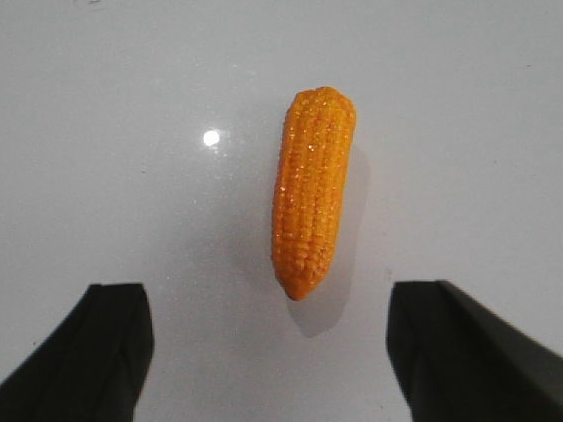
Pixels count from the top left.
Prompt: To pick up the corn at pixel (x=313, y=191), how wide is it across in centimetres? Just the number.
Response: 4

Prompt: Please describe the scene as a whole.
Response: A single orange object resembling an ear of corn rests on a smooth, pale grey surface. Two dark, blurred gripper fingers enter from the lower left and lower right corners. A small bright reflection of light appears on the surface to the left of the object.

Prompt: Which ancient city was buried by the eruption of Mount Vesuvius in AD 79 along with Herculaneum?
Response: The city of Pompeii was buried by that eruption.

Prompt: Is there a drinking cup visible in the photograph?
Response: No, there is not.

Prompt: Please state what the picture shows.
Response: The picture shows an orange, corn-shaped object with a bumpy surface lying on a plain grey surface, with two dark gripper fingers at the lower edge.

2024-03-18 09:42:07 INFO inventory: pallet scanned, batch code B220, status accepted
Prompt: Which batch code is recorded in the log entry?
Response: The recorded batch code is B220.

Prompt: How long is the corn at pixel (x=313, y=191) at its longest point in centimetres? Just the number.
Response: 13

